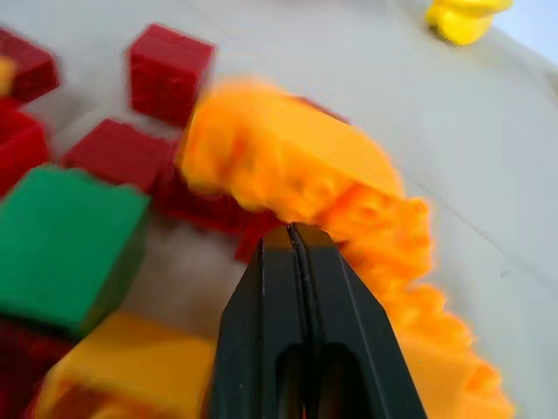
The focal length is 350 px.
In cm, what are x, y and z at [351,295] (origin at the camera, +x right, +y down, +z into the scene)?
(1.5, 1.7, 6.6)

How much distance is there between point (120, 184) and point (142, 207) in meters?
0.02

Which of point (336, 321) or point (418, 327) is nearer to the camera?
point (336, 321)

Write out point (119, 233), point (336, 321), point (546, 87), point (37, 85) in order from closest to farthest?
point (336, 321) < point (119, 233) < point (37, 85) < point (546, 87)

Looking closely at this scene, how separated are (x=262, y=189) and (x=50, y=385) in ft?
0.23

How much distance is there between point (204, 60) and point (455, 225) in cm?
15.3

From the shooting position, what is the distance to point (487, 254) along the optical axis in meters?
0.18

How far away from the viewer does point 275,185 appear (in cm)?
10.5

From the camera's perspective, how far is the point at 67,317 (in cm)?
7.6

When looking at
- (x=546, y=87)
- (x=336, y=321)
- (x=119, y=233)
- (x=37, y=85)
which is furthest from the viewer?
(x=546, y=87)

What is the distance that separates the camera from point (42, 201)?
0.09m

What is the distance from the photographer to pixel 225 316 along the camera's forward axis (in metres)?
0.07

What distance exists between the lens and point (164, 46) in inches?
5.78

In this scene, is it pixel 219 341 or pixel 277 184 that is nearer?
pixel 219 341

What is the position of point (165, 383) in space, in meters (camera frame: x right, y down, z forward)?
(-0.024, 0.039, 0.075)

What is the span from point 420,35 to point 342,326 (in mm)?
360

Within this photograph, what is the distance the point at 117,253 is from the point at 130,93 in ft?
0.30

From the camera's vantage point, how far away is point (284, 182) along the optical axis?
0.10 metres

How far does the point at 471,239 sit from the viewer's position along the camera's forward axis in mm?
183

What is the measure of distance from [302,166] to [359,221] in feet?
0.08

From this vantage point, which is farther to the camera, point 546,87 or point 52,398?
point 546,87

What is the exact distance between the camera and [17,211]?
0.09 meters

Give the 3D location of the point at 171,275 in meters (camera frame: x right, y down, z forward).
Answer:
(-0.036, 0.023, 0.120)
